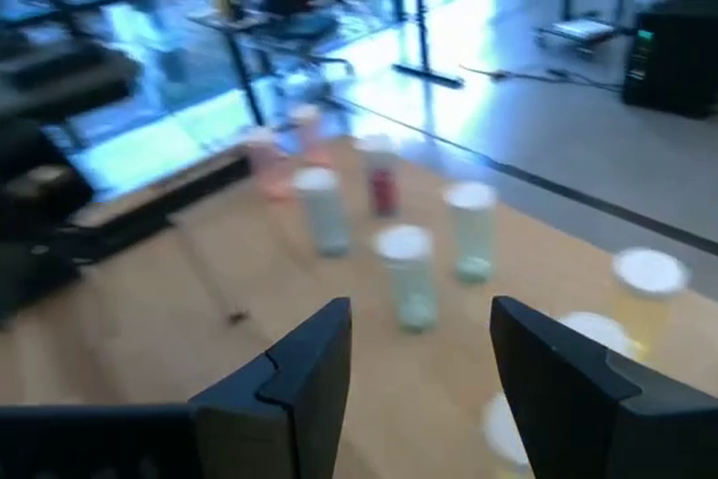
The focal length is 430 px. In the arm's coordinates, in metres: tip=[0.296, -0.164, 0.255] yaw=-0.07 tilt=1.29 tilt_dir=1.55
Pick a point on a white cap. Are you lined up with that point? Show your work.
White cap: pixel (649, 270)
Spot straight below the gripper: below the image
Gap right in the image ≈ 0.091 m
Gap up in the image ≈ 0.060 m
Image right, in the arm's axes = (cos(yaw), sin(yaw)) = (cos(-0.07), sin(-0.07)) = (0.998, -0.070)
Image up, in the arm's axes = (-sin(yaw), cos(yaw)) = (0.070, 0.998)
Move = gap right × image right + gap up × image up = 0.091 × (0.998, -0.070) + 0.060 × (0.070, 0.998) = (0.095, 0.054) m
New position = tip + move = (0.296, -0.164) + (0.095, 0.054) = (0.391, -0.110) m
Distance to move = √(0.095² + 0.054²) = 0.109 m
Lined up (within 0.02 m)? 0.109 ≥ 0.02, so no
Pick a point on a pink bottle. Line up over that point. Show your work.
Pink bottle: pixel (270, 164)
Spot straight below the gripper: below the image
Gap right in the image ≈ -0.125 m
Gap up in the image ≈ 0.257 m
Image right, in the arm's axes = (cos(yaw), sin(yaw)) = (cos(-0.07), sin(-0.07)) = (0.998, -0.070)
Image up, in the arm's axes = (-sin(yaw), cos(yaw)) = (0.070, 0.998)
Move = gap right × image right + gap up × image up = -0.125 × (0.998, -0.070) + 0.257 × (0.070, 0.998) = (-0.107, 0.265) m
New position = tip + move = (0.296, -0.164) + (-0.107, 0.265) = (0.189, 0.101) m
Distance to move = √((-0.107)² + 0.265²) = 0.286 m
Already lined up (within 0.02 m)? 0.286 ≥ 0.02, so no
